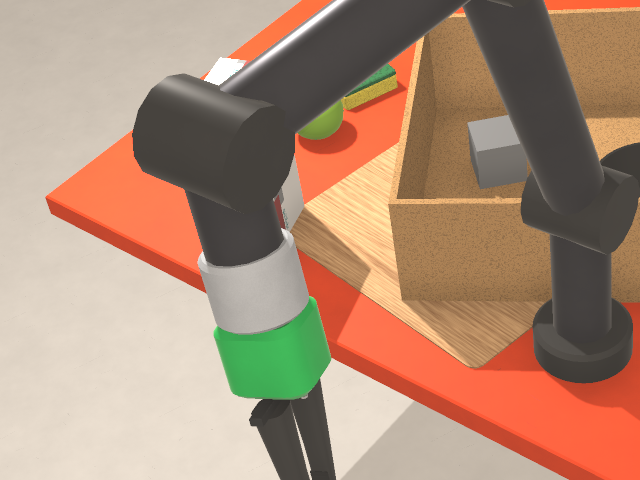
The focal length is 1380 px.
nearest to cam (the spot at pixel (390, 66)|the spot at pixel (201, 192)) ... The spot at pixel (201, 192)
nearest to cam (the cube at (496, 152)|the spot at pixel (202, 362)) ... The cube at (496, 152)
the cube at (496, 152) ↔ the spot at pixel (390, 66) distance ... 0.7 ft
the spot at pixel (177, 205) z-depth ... 4.8 ft
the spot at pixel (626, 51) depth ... 4.7 ft
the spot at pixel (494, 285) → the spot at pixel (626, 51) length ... 1.1 ft
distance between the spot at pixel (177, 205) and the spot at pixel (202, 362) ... 2.9 ft
